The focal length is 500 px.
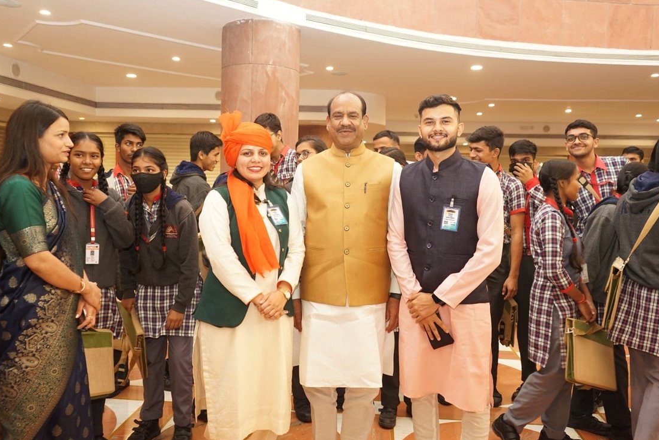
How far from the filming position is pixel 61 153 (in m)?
1.94

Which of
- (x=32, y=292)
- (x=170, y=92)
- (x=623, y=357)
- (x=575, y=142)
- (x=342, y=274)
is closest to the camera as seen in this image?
(x=32, y=292)

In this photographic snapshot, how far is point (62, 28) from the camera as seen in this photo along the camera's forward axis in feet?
22.3

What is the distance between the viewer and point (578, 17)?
23.7ft

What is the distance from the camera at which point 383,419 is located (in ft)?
10.1

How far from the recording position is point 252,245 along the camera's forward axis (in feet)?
7.13

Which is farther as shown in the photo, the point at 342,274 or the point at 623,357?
the point at 623,357

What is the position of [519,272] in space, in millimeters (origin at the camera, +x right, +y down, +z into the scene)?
(1266, 353, 3340)

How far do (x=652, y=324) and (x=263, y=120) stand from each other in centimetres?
270

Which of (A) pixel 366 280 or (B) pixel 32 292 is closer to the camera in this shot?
(B) pixel 32 292

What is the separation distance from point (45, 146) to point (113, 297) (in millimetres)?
1103

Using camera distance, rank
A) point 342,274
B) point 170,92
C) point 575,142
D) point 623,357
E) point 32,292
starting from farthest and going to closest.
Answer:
point 170,92 → point 575,142 → point 623,357 → point 342,274 → point 32,292

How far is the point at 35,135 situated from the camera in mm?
1883

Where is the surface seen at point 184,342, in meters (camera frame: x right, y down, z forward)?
(-0.83, 0.70, 2.83)

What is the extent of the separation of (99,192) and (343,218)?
51.2 inches

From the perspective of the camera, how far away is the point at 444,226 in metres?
2.19

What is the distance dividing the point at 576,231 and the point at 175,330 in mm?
2566

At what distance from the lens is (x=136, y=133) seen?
3809 millimetres

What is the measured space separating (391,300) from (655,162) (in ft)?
4.74

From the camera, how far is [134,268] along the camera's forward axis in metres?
2.79

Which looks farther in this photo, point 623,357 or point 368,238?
point 623,357

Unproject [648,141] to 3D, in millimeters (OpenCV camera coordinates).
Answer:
(9467, -2339, 14852)

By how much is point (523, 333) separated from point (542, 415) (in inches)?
24.5
